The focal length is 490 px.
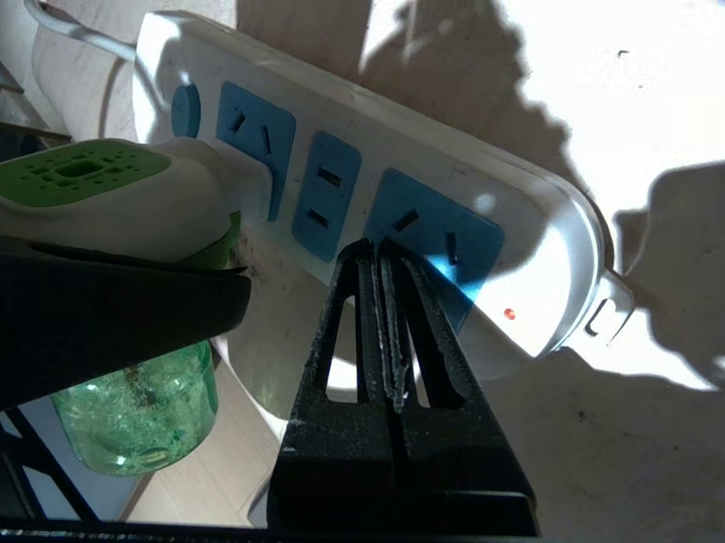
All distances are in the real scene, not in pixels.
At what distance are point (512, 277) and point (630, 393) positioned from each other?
42mm

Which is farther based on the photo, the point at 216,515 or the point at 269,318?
the point at 216,515

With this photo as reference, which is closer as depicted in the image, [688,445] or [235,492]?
[688,445]

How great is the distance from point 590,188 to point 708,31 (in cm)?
4.2

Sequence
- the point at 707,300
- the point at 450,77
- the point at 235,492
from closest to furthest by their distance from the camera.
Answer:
the point at 707,300, the point at 450,77, the point at 235,492

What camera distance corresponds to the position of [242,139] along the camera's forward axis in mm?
174

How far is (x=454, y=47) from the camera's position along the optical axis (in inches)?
5.89

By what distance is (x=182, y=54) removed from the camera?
18.3 cm

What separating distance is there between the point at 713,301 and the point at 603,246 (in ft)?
0.09

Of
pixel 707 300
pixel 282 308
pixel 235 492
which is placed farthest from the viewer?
pixel 235 492

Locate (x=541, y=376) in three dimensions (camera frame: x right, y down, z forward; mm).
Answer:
(50, 30, 142)

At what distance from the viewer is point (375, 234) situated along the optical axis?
0.15 m

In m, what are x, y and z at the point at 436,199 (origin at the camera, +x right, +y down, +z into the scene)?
(0.020, -0.020, 0.134)

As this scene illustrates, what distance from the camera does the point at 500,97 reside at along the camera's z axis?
14.3 cm

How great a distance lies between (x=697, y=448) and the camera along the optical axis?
0.12 meters

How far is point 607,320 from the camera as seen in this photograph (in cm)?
13.1

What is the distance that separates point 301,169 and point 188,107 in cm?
6.5

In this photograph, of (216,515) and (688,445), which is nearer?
(688,445)

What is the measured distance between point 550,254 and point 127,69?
224 millimetres

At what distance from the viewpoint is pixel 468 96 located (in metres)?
0.15

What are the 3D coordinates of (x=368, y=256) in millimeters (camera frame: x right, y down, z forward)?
(1, -4, 134)

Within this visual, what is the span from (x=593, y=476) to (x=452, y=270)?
0.07 meters

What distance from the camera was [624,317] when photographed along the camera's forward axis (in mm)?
129
